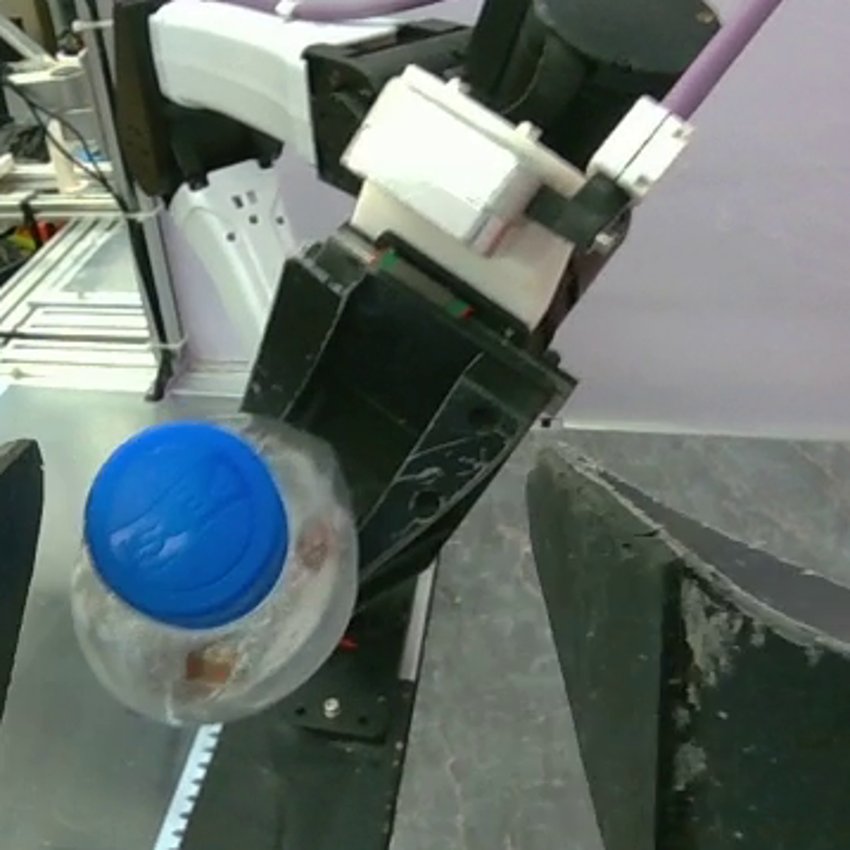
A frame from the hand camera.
<question>At what distance from the camera does the blue-labelled bottle appear? Measure in centimeters. Just the number.</question>
<answer>14.5</answer>
<question>Where is the blue-labelled bottle left-right relative to the gripper fingers, and how far? Measure in centimeters. Just the number. Count right as positive.</question>
<answer>-1.1</answer>
<question>To center the gripper on the blue cap, go left or right?</question>
<answer>left</answer>
